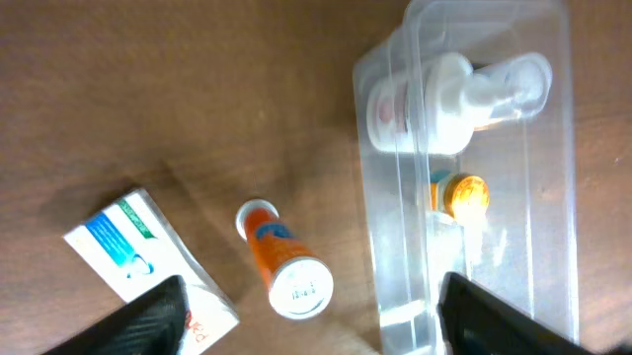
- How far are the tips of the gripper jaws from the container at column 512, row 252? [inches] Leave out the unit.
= 13.8
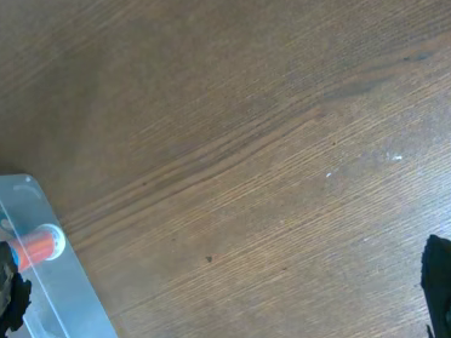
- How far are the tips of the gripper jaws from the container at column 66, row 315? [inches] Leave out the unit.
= 11.3
